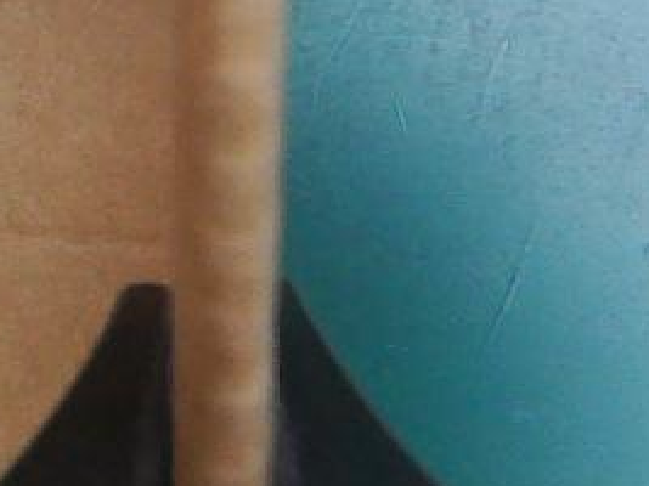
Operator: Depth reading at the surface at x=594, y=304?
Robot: 34 cm
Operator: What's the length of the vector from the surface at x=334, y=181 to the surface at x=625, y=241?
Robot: 8 cm
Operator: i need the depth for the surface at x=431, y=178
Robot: 35 cm
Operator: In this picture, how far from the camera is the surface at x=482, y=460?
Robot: 35 cm
